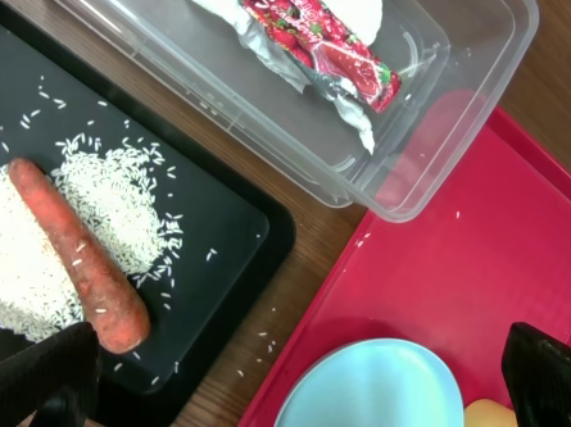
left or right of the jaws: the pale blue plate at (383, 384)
right
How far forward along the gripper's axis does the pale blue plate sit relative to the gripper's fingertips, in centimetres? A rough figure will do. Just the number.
19
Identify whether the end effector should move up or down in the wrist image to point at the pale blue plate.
down
